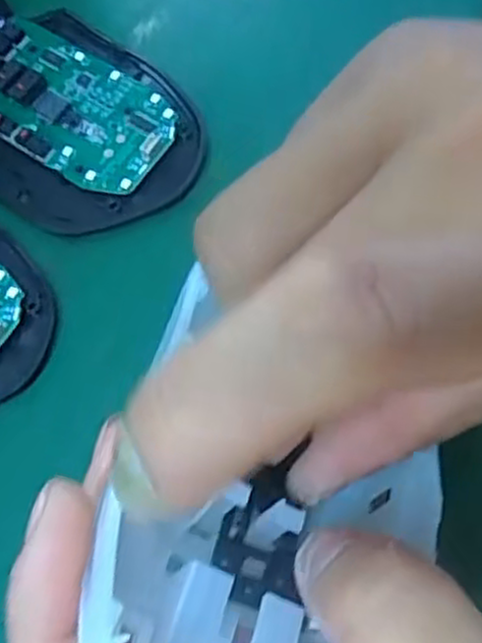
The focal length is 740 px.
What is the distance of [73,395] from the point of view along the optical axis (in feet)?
0.826

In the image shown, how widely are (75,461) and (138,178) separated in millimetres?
100

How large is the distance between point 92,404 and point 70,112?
109 mm

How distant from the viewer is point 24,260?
0.885 feet

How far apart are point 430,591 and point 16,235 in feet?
0.677

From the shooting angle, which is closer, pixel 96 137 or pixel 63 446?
pixel 63 446

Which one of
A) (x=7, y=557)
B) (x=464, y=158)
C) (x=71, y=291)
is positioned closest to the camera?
(x=464, y=158)

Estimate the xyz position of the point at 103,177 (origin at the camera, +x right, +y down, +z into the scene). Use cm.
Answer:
(-4.8, -5.1, 26.9)

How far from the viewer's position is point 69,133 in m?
0.276

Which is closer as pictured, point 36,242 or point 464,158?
point 464,158

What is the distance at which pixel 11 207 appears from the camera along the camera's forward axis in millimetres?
278

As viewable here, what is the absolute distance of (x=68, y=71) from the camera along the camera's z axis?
0.942ft

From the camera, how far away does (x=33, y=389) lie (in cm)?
25.4

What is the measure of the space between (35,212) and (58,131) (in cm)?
3.1

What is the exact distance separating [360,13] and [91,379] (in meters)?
0.180

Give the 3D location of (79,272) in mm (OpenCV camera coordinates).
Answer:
(-56, -17, 266)

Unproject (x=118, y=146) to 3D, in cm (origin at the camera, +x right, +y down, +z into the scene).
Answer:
(-4.4, -6.3, 27.2)

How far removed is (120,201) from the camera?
10.62 inches

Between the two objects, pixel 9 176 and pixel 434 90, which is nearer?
pixel 434 90

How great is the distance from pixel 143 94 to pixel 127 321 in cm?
8.5

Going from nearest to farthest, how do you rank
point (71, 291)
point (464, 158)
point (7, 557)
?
1. point (464, 158)
2. point (7, 557)
3. point (71, 291)

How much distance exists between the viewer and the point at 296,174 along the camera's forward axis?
11.8cm

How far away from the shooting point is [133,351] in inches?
10.11
